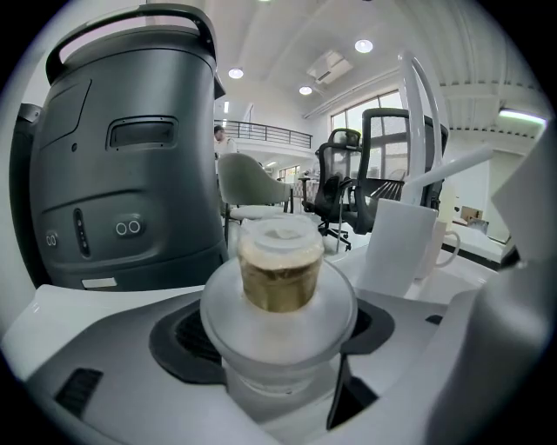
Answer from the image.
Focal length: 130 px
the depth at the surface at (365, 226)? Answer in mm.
561 mm.
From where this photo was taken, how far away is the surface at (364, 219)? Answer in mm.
557 mm.
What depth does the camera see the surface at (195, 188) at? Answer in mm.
217 mm.
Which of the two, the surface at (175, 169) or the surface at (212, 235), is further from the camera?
The surface at (212, 235).
